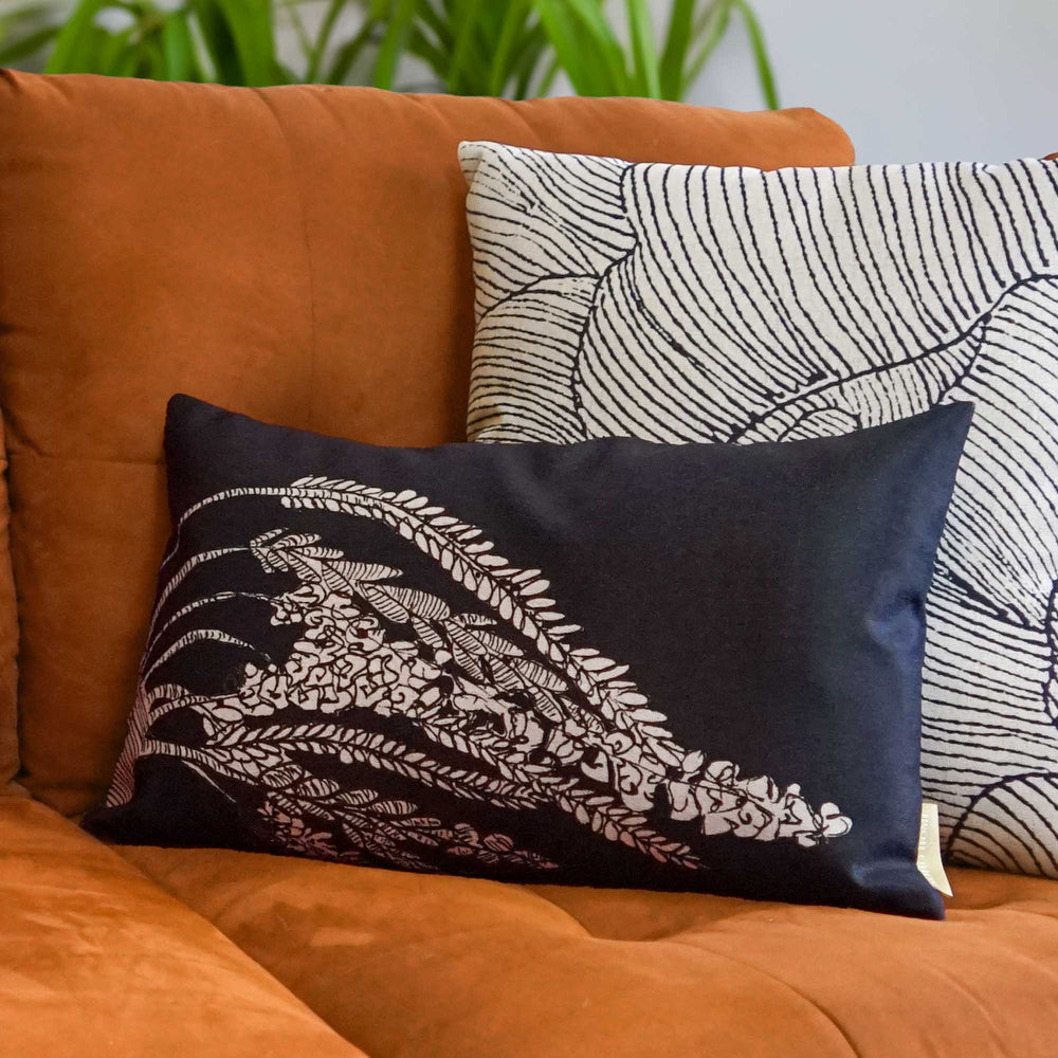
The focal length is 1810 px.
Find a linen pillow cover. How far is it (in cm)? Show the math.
Location: (524, 701)
Edges: (143, 657), (917, 663)
Size in the image = √((917 − 143)² + (663 − 657)²) = 774 px
True size ≈ 46.5 cm
Distance from the camera = focal length × true size ÷ size in the image = 1810 × 46.5 ÷ 774 = 108.7 cm
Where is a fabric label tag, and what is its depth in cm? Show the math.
Location: (931, 850)
Edges: (925, 801), (945, 895)
Size in the image = √((945 − 925)² + (895 − 801)²) = 96 px
True size ≈ 5.9 cm
Distance from the camera = focal length × true size ÷ size in the image = 1810 × 5.9 ÷ 96 = 111.2 cm
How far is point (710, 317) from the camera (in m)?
1.244
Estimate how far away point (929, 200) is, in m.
1.225
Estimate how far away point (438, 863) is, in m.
1.112
